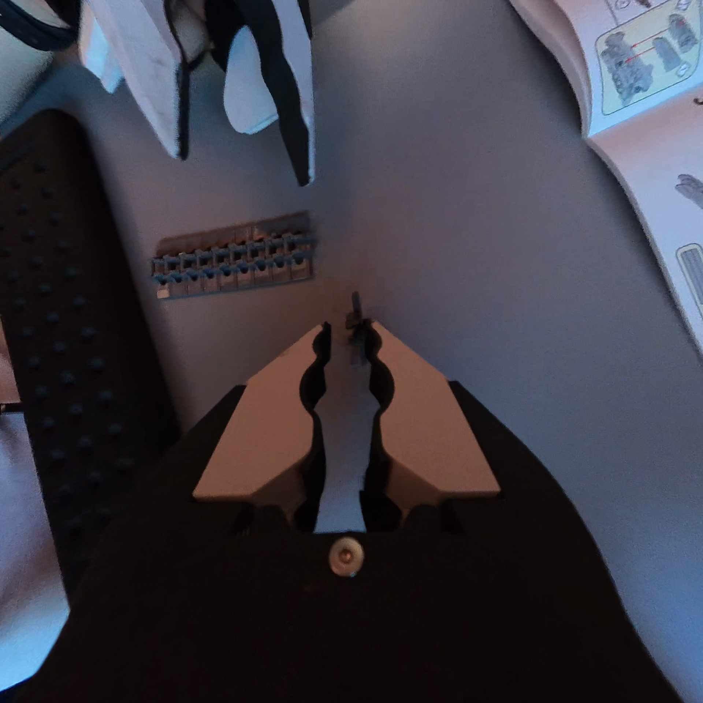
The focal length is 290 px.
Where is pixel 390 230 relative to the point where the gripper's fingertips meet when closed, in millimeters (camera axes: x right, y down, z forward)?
(24, -55, 13)

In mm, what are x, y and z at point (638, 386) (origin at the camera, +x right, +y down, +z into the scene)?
(131, 16, 135)

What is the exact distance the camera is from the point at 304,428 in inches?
3.12

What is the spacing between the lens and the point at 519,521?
5.9 cm

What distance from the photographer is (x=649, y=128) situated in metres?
0.134

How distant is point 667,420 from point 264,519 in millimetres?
174

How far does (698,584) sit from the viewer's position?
0.413ft

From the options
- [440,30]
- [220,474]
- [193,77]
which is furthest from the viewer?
[193,77]

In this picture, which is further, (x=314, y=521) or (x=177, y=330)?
(x=177, y=330)

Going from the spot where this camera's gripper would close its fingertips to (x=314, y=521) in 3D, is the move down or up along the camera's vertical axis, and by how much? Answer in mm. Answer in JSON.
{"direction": "down", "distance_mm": 109}

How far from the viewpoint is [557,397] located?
0.468 feet

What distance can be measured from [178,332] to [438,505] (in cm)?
19.3

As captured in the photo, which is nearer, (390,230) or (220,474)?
(220,474)

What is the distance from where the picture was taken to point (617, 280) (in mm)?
139

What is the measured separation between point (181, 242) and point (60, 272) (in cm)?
7.9

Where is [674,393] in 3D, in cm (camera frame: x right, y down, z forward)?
(14.4, 1.9, 13.2)

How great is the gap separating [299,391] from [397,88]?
185 millimetres

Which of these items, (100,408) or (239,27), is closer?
(239,27)

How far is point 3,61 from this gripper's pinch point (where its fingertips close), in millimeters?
308

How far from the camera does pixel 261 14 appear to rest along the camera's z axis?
12.7 centimetres

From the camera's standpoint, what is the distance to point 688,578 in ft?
0.417

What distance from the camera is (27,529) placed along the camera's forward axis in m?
0.222

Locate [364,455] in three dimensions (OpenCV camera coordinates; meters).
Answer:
(0.007, 0.058, 0.163)

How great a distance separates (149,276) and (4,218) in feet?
0.380

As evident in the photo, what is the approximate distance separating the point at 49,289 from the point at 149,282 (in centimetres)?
6.1

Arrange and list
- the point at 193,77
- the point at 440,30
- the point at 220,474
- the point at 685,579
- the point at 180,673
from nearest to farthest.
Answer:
the point at 180,673 < the point at 220,474 < the point at 685,579 < the point at 440,30 < the point at 193,77

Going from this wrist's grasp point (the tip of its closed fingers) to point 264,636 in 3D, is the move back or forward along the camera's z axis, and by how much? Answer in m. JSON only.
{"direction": "back", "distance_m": 0.111}
